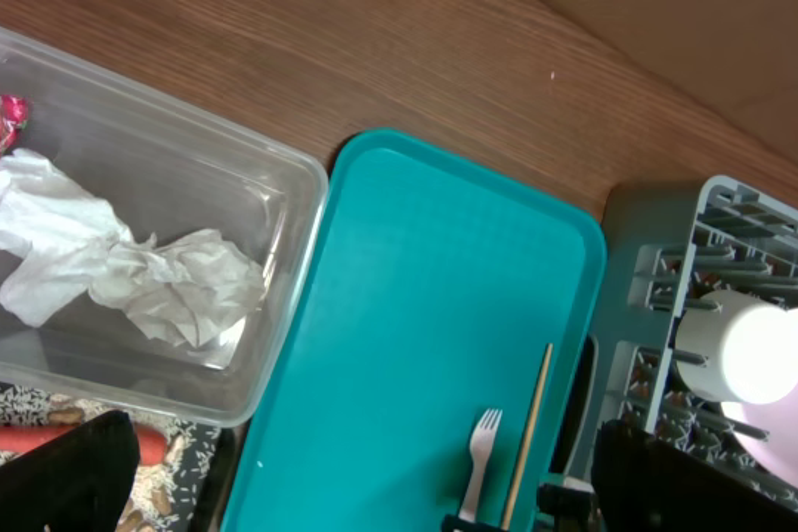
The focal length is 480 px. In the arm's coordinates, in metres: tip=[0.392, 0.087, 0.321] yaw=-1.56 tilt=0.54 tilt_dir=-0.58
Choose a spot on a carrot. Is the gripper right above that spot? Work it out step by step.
Carrot: pixel (2, 438)
Where the gripper would land: (245, 306)
Offset right in the picture ≈ -0.170 m
Offset up in the picture ≈ -0.096 m
Picture right, in the arm's axes = (cos(yaw), sin(yaw)) = (cos(-1.56), sin(-1.56)) = (0.011, -1.000)
Picture up, in the arm's axes = (-sin(yaw), cos(yaw)) = (1.000, 0.011)
Move = offset right * picture right + offset up * picture up = -0.170 * (0.011, -1.000) + (-0.096) * (1.000, 0.011) = (-0.098, 0.169) m
Target = tip + move = (0.392, 0.087) + (-0.098, 0.169) = (0.294, 0.256) m
Distance to move = sqrt((-0.098)^2 + 0.169^2) = 0.195 m
Lined up (within 0.02 m)? 0.195 >= 0.02, so no
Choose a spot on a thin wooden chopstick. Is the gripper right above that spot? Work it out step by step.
Thin wooden chopstick: pixel (547, 356)
Where the gripper would land: (245, 306)
Offset right in the picture ≈ 0.305 m
Offset up in the picture ≈ -0.062 m
Picture right, in the arm's axes = (cos(yaw), sin(yaw)) = (cos(-1.56), sin(-1.56)) = (0.011, -1.000)
Picture up, in the arm's axes = (-sin(yaw), cos(yaw)) = (1.000, 0.011)
Move = offset right * picture right + offset up * picture up = 0.305 * (0.011, -1.000) + (-0.062) * (1.000, 0.011) = (-0.059, -0.306) m
Target = tip + move = (0.392, 0.087) + (-0.059, -0.306) = (0.333, -0.219) m
Distance to move = sqrt((-0.059)^2 + (-0.306)^2) = 0.312 m
Lined up (within 0.02 m)? 0.312 >= 0.02, so no
